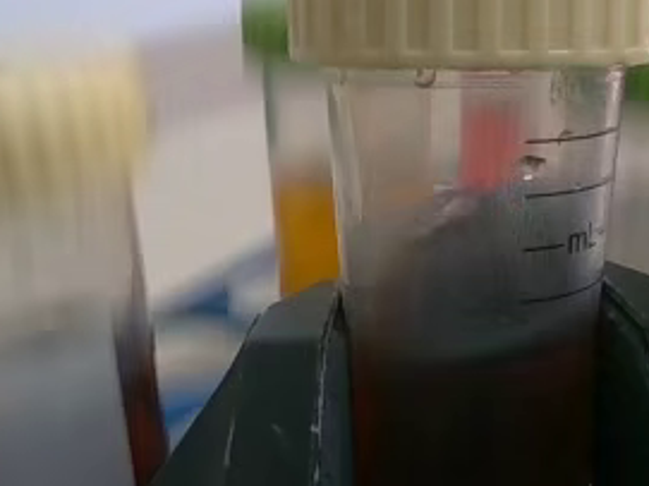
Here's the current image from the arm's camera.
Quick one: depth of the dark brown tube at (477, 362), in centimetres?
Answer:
About 8.2 cm
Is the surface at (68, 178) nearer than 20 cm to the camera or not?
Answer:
Yes
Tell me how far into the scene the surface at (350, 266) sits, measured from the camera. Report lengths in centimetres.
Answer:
About 8.7 cm
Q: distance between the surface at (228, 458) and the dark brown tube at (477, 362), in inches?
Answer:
About 1.0 in
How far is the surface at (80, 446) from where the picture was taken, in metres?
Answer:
About 0.138 m
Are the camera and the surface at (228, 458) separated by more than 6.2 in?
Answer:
No
